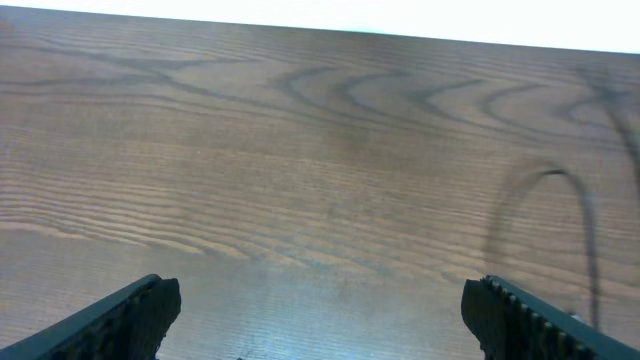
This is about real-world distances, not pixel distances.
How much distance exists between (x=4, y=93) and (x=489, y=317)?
688 mm

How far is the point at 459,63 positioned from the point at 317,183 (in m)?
0.28

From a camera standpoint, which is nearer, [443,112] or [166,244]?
[166,244]

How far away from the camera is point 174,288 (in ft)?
0.32

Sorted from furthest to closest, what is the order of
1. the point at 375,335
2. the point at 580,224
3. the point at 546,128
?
the point at 546,128
the point at 580,224
the point at 375,335

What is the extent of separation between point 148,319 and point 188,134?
0.42 meters

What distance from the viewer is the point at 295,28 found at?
0.50m

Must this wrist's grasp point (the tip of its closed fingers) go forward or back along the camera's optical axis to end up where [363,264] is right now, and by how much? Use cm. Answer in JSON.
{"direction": "forward", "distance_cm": 31.4}

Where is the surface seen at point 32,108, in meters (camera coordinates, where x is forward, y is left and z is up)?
(0.483, 0.435, 0.108)

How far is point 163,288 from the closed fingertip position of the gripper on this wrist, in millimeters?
43

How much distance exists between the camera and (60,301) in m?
0.41

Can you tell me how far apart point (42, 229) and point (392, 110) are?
1.663 ft

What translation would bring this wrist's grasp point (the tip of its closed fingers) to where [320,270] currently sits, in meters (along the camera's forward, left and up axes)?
(0.314, 0.001, -0.080)

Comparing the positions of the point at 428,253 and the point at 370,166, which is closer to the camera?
the point at 428,253

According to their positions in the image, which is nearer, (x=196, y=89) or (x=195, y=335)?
(x=195, y=335)

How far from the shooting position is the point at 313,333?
1.282ft

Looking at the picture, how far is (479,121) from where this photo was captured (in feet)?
1.49

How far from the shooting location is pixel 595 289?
39.2 cm

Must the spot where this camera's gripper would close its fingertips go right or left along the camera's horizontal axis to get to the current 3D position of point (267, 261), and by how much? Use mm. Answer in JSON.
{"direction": "left", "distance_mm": 69}

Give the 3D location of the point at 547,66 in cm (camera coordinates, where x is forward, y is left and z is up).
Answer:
(47.2, -33.0, 16.7)

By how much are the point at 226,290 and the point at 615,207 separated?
0.51 metres

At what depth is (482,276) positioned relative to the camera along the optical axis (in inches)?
15.79

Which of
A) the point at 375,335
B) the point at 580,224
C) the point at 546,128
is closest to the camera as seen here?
the point at 375,335

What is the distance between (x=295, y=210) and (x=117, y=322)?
36.1 cm

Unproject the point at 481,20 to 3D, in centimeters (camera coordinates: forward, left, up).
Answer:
(44.7, -22.1, 22.2)

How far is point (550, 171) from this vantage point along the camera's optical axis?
0.43 m

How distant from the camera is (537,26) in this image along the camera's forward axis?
0.45 m
